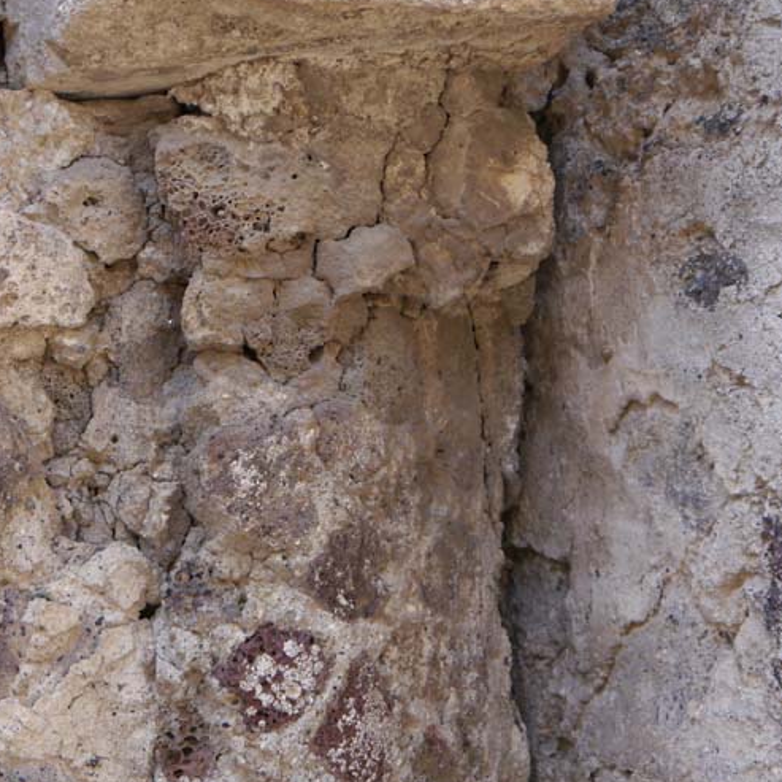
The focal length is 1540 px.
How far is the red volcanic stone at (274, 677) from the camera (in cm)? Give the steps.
Edges: (322, 642), (243, 721)
Real span ~ 10.4 cm
Apparent span = sqrt((322 - 243)**2 + (721 - 642)**2) = 112 px
Depth = focal length * real span / apparent span = 1540 * 10.4 / 112 = 143.0 cm
